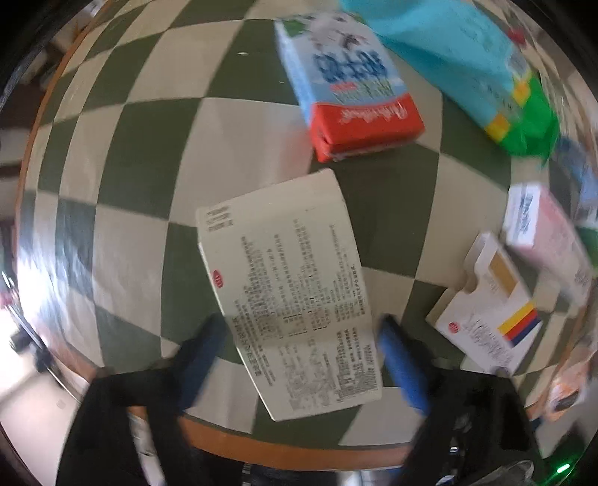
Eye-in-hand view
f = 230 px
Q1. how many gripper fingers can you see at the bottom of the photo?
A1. there are two gripper fingers.

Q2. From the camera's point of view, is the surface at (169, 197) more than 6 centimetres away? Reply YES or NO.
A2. YES.

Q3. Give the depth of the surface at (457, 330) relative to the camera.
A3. About 12.5 centimetres.

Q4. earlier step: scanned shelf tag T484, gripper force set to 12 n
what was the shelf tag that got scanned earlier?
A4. it was T484

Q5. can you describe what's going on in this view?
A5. a dark gripper is reaching over a table with a green and cream checkered surface. a pale box covered in printed text lies between its fingers, with a red, white and blue carton above it. a shiny blue and green packet and a few smaller boxes are off to the right.

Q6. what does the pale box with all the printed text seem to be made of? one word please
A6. cardboard

